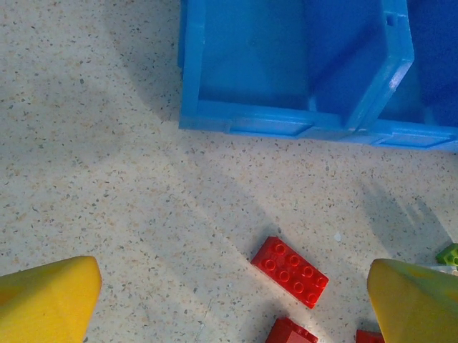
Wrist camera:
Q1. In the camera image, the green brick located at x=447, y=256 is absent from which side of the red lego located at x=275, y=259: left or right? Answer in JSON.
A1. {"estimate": "left"}

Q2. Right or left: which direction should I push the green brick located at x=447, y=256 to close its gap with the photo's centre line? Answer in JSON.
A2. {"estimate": "left"}

